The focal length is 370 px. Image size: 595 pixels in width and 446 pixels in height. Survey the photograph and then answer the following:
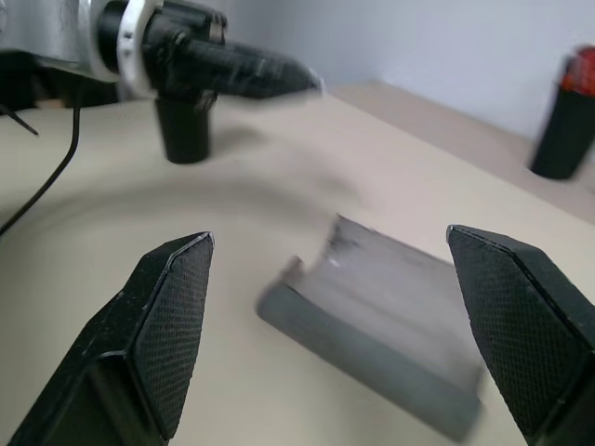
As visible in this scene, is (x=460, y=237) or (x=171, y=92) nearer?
(x=460, y=237)

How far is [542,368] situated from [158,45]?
0.26 m

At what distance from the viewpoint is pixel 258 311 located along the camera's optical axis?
26.8 centimetres

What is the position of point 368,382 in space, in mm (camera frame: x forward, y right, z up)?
(230, 46, -100)

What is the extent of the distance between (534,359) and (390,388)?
17.9 centimetres

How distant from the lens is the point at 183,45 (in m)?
0.24

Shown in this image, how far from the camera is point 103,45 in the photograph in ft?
0.80

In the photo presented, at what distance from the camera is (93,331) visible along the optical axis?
0.06 meters

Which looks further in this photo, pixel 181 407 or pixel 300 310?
pixel 300 310

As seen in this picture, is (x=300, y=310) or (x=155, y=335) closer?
(x=155, y=335)

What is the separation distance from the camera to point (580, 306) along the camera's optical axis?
0.06 m

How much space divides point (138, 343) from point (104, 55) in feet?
0.83

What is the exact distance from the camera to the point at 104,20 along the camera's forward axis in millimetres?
238

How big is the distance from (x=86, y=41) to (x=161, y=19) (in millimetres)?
50

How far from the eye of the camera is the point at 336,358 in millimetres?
242

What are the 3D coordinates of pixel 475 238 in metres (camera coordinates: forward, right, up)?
(0.087, 0.043, -0.004)

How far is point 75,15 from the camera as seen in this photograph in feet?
0.76

